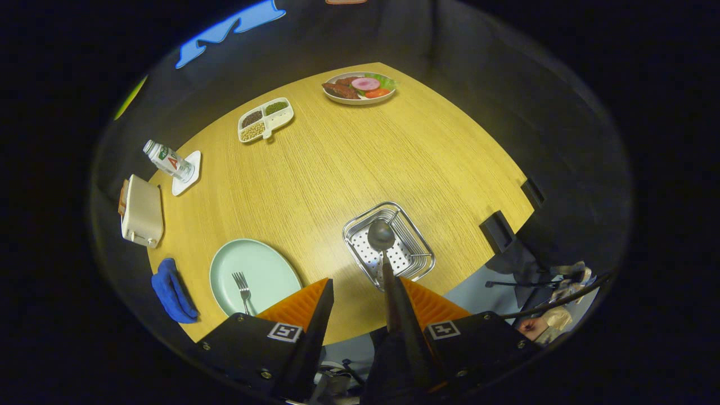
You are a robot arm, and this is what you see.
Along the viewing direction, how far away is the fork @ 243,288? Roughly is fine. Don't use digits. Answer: Twenty-three centimetres
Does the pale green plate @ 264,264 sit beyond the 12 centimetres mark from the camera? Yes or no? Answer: Yes
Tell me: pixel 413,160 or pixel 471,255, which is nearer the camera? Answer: Pixel 471,255
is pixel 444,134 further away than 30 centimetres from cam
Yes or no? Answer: Yes
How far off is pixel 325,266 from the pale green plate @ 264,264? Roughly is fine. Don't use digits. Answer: Ten centimetres
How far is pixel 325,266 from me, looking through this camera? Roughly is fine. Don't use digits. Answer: Twenty-six centimetres
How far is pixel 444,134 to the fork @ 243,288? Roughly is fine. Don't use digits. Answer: Fifty-six centimetres
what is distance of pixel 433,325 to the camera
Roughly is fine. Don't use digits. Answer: Seven centimetres
